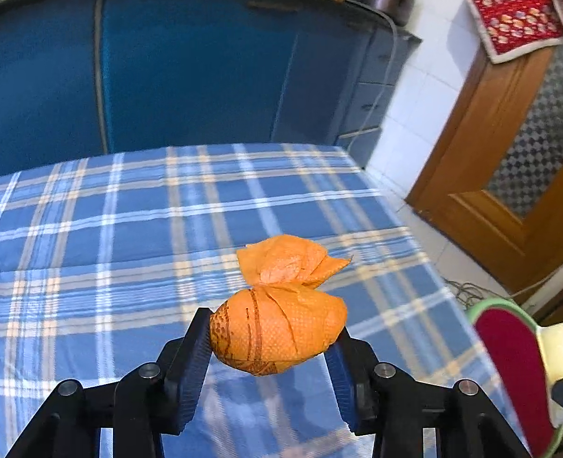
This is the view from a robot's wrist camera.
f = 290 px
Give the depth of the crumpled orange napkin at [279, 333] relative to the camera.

It's 92 mm away.

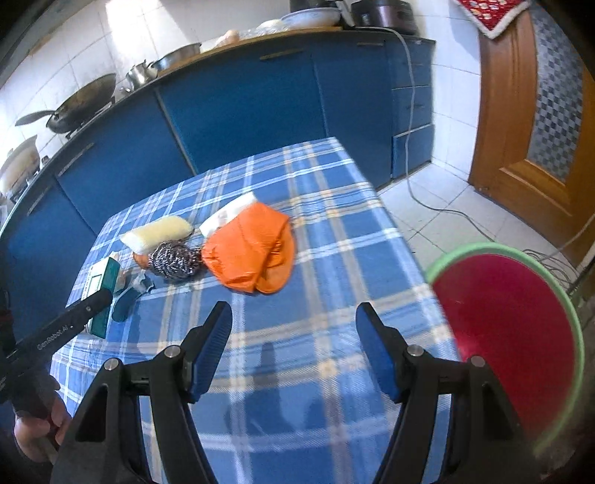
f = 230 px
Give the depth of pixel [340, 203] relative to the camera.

It's 252 mm away.

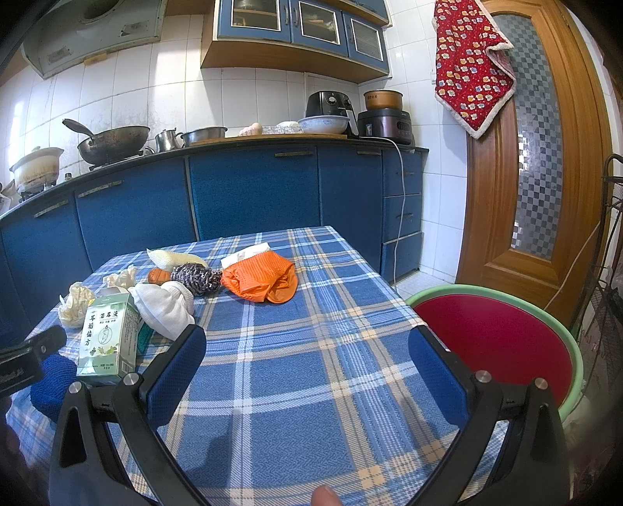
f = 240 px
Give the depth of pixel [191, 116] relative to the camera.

It's 944 mm away.

